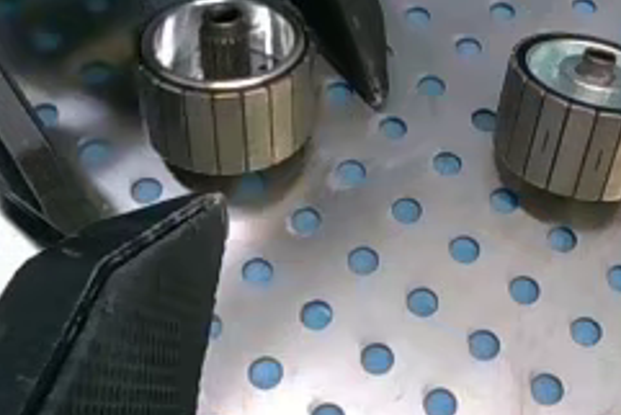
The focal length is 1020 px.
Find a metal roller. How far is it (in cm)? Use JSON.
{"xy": [586, 109], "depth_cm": 20.6}
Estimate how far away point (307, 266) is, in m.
0.21
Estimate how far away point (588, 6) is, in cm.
26.7
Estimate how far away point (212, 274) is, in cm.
9.9
